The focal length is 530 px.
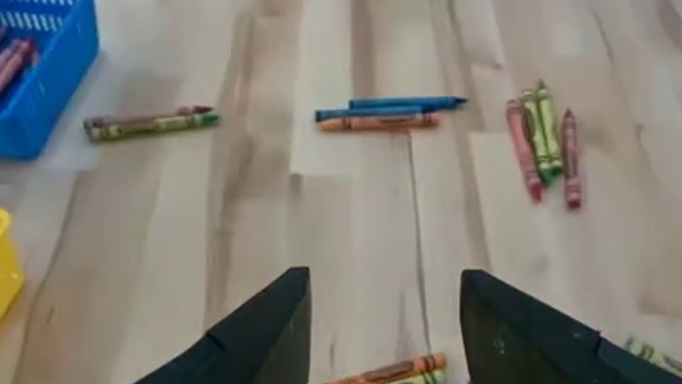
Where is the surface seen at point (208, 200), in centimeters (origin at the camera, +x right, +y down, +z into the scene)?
(-8.9, 0.6, 35.4)

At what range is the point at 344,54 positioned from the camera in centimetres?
44.3

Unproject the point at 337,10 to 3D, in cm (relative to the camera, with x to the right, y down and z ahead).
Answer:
(-0.3, -16.2, 47.5)

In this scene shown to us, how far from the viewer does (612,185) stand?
37.6 cm

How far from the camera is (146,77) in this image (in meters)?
0.417

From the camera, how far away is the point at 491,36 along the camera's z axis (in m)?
0.463

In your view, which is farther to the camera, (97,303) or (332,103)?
(332,103)

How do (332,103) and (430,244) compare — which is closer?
(430,244)

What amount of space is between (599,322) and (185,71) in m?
0.346

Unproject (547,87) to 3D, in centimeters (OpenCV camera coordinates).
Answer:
(16.7, -8.5, 43.1)

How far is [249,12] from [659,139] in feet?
1.152

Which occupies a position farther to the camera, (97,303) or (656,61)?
(656,61)

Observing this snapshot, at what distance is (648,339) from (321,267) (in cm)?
19.9

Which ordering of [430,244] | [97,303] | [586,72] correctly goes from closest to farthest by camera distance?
[97,303]
[430,244]
[586,72]

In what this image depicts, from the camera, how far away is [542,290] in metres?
0.327

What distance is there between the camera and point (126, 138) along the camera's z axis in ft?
1.251

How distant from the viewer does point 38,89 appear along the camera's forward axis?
1.141ft

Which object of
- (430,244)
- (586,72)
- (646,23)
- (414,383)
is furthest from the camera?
(646,23)

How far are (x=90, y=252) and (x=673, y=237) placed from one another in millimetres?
379

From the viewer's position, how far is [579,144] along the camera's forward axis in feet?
1.299

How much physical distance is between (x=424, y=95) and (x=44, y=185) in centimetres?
28.2

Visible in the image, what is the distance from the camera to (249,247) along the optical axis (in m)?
0.335

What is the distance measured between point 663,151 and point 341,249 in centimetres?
25.8
